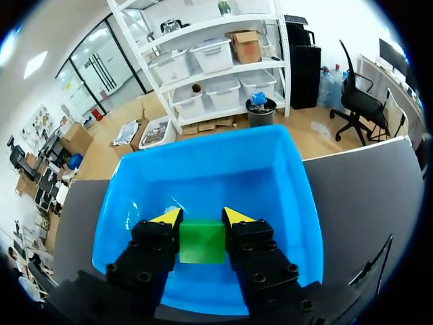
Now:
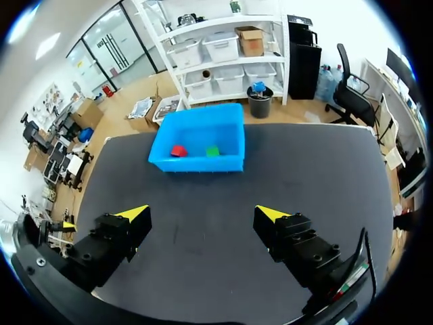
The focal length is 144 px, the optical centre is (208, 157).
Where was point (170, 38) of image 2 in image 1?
[154, 49]
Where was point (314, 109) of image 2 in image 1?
[318, 117]
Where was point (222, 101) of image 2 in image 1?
[217, 120]
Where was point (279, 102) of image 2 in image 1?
[280, 114]
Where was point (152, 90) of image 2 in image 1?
[139, 112]
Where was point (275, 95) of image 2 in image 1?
[277, 106]
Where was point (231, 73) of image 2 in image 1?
[225, 85]
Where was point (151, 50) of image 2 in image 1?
[140, 71]
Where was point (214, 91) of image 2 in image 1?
[207, 108]
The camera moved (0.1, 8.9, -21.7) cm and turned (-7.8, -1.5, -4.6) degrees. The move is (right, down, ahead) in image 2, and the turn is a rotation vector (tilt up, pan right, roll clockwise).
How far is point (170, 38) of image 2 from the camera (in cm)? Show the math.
In image 1: (154, 49)
Lens distortion: too large to triangulate
Depth: about 116.8 cm
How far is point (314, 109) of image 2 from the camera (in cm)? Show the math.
In image 1: (318, 117)
Lens distortion: too large to triangulate
Depth: about 121.4 cm
